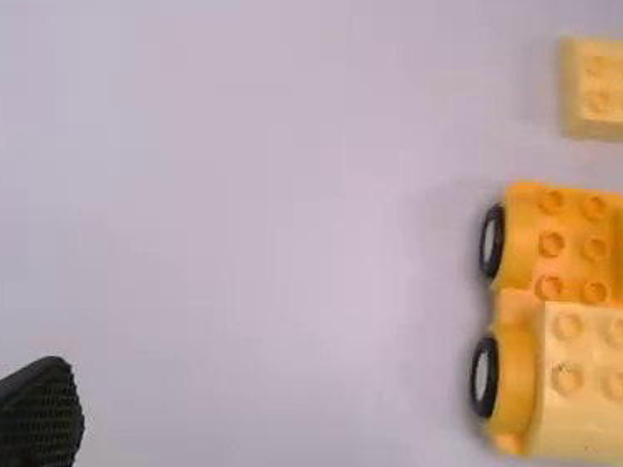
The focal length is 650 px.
Answer with one object name: which is closer to the gripper's fingertips, the loose block at 608,91 or the car?
The car.

Must the top block at 587,416 go left or right to be in the horizontal centre of the picture?
Left.

To get to the top block at 587,416, what vertical direction in the photo does the car need to move in?
Down.

